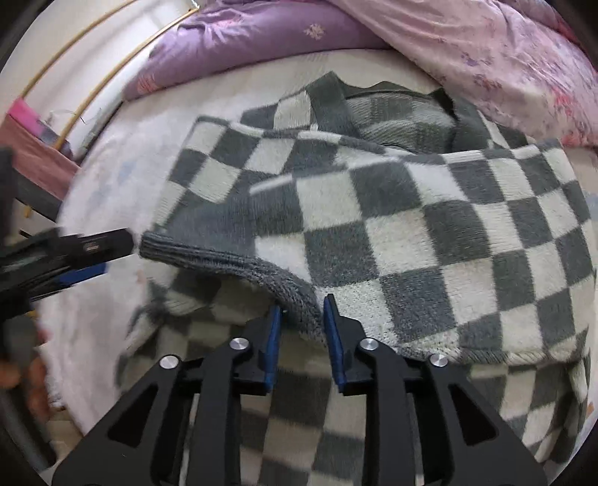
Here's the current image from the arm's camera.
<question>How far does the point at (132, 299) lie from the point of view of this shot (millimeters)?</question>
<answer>270</answer>
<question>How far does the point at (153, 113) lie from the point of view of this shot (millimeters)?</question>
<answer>442</answer>
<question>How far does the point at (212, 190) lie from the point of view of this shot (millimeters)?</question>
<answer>233</answer>
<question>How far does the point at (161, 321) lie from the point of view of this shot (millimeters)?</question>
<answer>231</answer>
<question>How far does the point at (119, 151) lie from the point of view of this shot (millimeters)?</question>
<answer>429</answer>
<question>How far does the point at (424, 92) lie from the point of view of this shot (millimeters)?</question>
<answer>249</answer>
